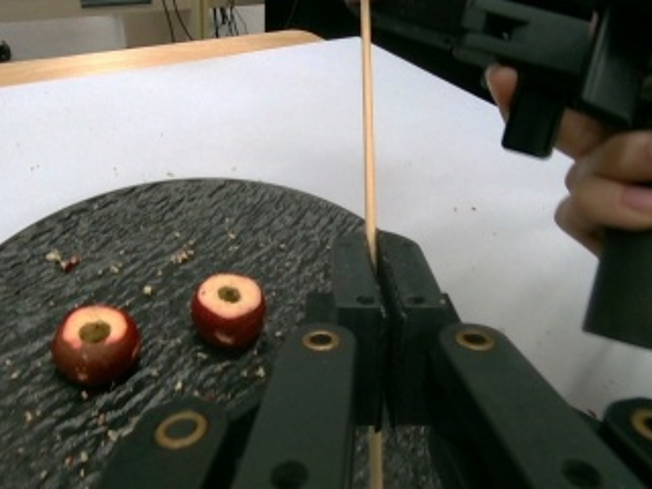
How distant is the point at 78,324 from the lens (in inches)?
6.42

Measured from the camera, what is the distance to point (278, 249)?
0.765ft

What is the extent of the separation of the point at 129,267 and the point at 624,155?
0.656ft

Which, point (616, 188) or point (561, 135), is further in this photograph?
point (561, 135)

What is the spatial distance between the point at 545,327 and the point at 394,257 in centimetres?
18.5

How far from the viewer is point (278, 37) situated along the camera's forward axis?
562 millimetres

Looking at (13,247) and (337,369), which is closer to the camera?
(337,369)

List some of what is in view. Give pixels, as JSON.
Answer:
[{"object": "thin pale wooden skewer", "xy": [365, 123]}]

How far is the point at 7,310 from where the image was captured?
0.175 m

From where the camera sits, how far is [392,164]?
34.5 centimetres

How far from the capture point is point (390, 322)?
0.082 m

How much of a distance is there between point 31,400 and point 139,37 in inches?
67.82

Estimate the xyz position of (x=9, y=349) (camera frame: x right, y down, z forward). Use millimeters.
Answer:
(-119, 39, 165)

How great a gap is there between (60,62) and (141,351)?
37.4cm

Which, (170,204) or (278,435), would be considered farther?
(170,204)

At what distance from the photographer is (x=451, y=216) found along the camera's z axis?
0.302 m

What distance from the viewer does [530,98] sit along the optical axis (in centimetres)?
15.2

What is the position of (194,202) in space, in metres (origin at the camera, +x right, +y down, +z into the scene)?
(-0.072, -0.023, 0.242)
